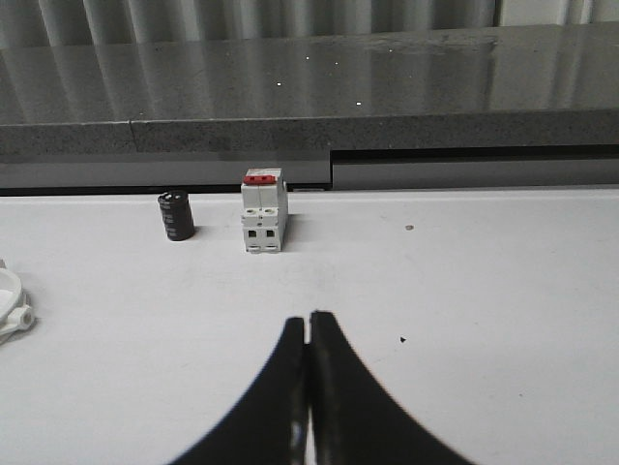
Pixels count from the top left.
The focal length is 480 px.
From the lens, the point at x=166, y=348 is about 36.4 cm away.
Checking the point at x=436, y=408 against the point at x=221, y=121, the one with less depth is the point at x=436, y=408.
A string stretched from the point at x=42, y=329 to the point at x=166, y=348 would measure 11.3 cm.
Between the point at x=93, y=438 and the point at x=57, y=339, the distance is 11.3 cm.
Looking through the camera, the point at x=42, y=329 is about 39.2 cm away.
